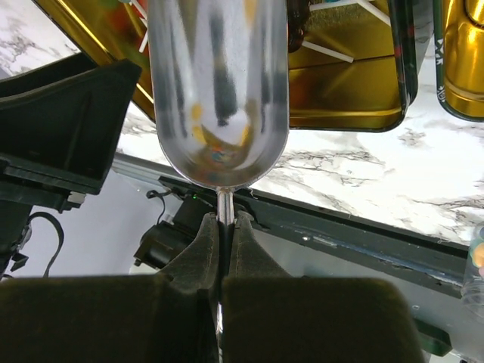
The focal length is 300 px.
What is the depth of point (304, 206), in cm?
36.7
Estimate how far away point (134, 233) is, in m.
0.77
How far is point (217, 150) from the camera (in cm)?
11.8
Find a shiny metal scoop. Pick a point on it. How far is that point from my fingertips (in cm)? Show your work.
Where the fingertips would meet: pixel (231, 222), depth ~ 14.9 cm
Shiny metal scoop: pixel (219, 51), depth ~ 10.5 cm
Ahead = object depth - fingertip depth = 10.5 - 14.9 = -4.4 cm
Right of the fingertips ~ -0.3 cm
Down from the fingertips ~ -6.7 cm
Distance = sqrt(ahead**2 + right**2 + down**2) = sqrt((-4.4)**2 + (-0.3)**2 + (-6.7)**2) = 8.0 cm
